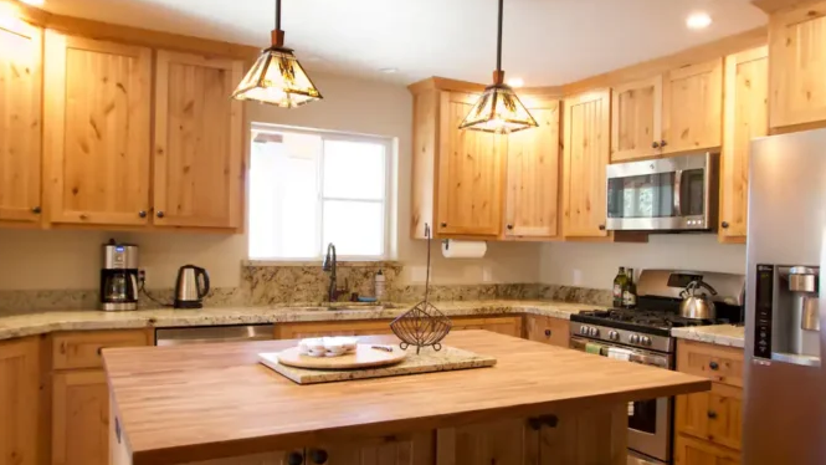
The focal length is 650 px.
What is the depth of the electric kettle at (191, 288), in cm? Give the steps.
Endpoints: (190, 263), (190, 308)
Physical size ≈ 27.0 cm
Size in the image = 308 - 263 = 45 px
Depth = focal length · physical size / size in the image = 650 · 27.0 / 45 = 390.0 cm
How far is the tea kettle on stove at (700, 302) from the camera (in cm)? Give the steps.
Endpoints: (697, 277), (697, 321)
Physical size ≈ 25.3 cm
Size in the image = 321 - 277 = 44 px
Depth = focal length · physical size / size in the image = 650 · 25.3 / 44 = 373.8 cm
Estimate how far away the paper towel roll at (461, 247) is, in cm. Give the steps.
Endpoints: (441, 248), (486, 249)
Physical size ≈ 32.9 cm
Size in the image = √((486 - 441)² + (249 - 248)²) = 45 px
Depth = focal length · physical size / size in the image = 650 · 32.9 / 45 = 475.2 cm
